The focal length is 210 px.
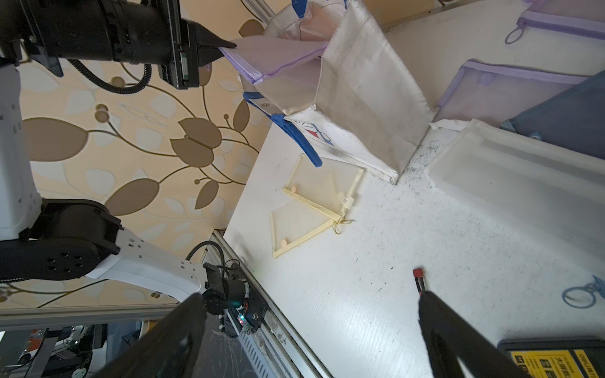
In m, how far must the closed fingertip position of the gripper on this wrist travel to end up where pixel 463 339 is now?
0.06

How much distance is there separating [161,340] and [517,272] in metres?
0.36

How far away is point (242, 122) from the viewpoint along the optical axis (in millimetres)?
815

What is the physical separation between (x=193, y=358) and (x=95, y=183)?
29.23 inches

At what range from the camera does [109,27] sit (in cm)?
22.8

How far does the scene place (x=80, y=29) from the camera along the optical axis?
0.701 ft

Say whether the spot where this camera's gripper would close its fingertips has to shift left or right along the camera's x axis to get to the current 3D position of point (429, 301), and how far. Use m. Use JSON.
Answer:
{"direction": "right", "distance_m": 0.051}

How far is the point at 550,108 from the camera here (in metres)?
0.28

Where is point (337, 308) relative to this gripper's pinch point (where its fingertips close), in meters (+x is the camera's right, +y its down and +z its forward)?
(0.056, 0.165, 0.303)

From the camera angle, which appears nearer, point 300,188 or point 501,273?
point 501,273

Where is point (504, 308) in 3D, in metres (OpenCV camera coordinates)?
(0.241, 0.141, 0.259)

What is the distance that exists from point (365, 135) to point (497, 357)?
278 millimetres

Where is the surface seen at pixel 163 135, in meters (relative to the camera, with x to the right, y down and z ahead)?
(-0.452, -0.146, 0.663)

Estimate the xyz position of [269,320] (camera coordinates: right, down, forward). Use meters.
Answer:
(-0.091, 0.301, 0.506)

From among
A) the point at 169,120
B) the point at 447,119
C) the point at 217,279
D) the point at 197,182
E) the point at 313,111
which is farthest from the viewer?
the point at 197,182

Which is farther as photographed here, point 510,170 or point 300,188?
point 300,188

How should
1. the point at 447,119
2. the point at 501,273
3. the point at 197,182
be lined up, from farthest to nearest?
the point at 197,182 → the point at 447,119 → the point at 501,273

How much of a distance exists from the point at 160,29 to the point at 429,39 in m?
0.48

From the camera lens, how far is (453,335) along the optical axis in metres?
0.07

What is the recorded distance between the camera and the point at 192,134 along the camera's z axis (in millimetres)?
716

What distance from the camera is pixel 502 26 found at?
0.35 metres

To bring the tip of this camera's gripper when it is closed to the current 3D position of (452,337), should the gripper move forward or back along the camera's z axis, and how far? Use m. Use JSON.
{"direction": "back", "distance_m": 0.021}

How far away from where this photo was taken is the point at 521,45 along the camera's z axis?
32.8cm

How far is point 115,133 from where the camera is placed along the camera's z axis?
23.24 inches

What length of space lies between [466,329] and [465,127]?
350mm

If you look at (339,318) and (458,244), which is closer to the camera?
(458,244)

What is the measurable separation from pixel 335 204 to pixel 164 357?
415mm
